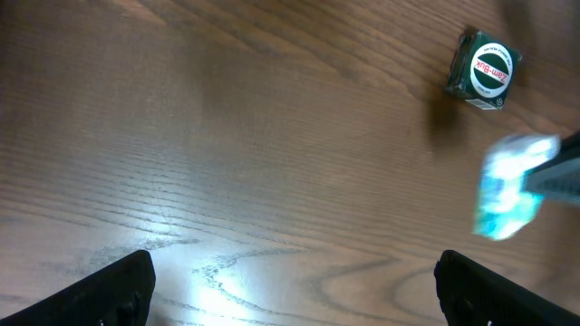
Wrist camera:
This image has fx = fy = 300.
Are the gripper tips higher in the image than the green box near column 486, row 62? no
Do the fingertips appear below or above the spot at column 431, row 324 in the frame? above
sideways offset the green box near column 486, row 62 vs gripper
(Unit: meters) right 0.20 meters
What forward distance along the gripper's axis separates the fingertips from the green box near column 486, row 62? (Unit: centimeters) 25 centimeters
